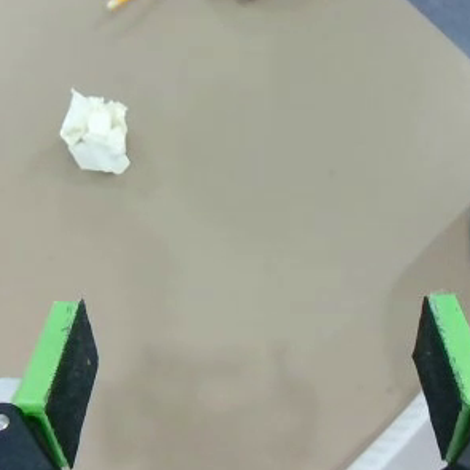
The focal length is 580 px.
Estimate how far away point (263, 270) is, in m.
0.465
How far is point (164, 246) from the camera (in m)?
0.462
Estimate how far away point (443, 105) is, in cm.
55.0
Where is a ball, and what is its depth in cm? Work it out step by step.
Location: (97, 134)
Endpoints: (88, 169), (107, 100)
Size in pixels = √((107 − 88)² + (169 − 100)²) = 72 px
True size ≈ 6.0 cm
Distance = focal length × true size ÷ size in pixels = 580 × 6.0 ÷ 72 = 48.3 cm
